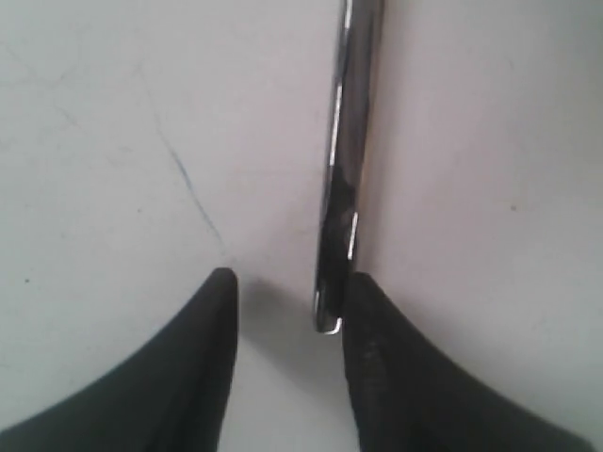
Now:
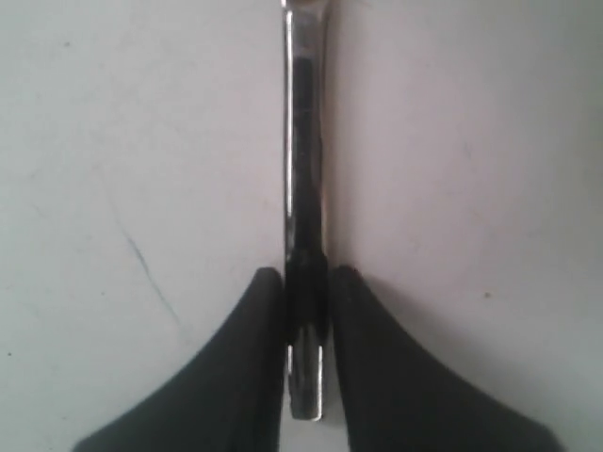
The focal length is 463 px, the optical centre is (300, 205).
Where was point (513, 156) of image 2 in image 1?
[512, 80]
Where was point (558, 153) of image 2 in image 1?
[548, 76]
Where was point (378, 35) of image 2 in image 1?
out of view
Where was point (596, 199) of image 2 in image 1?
[578, 116]
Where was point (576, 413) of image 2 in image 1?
[563, 305]
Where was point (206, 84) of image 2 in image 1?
[235, 17]
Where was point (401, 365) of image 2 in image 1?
on the gripper
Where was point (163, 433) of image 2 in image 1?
on the gripper
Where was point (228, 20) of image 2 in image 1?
out of view
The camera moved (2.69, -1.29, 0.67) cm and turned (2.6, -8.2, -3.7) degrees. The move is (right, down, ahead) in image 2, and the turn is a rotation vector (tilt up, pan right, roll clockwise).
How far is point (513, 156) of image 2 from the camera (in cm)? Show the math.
In image 1: (512, 80)
Lens distortion: small
Without the rotation = (512, 80) rotated by (-2.6, 8.2, 3.7) degrees = (603, 110)
Shift in x = 603 - 513 = 90 px
Pixels from centre = 603 - 300 = 303 px
Depth = (focal length * move right - pixels from centre * move ahead) / shift = (463 * 2.69 - 303 * 0.67) / 90 = (1245.47 - 203.01) / 90 = 1042.46 / 90 = 11.6 cm
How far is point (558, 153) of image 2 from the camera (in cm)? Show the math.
In image 1: (548, 76)
Lens distortion: small
Without the rotation = (548, 76) rotated by (-2.6, 8.2, 3.7) degrees = (646, 107)
Shift in x = 646 - 558 = 88 px
Pixels from centre = 646 - 300 = 346 px
Depth = (focal length * move right - pixels from centre * move ahead) / shift = (463 * 2.69 - 346 * 0.67) / 88 = (1245.47 - 231.82) / 88 = 1013.65 / 88 = 11.5 cm
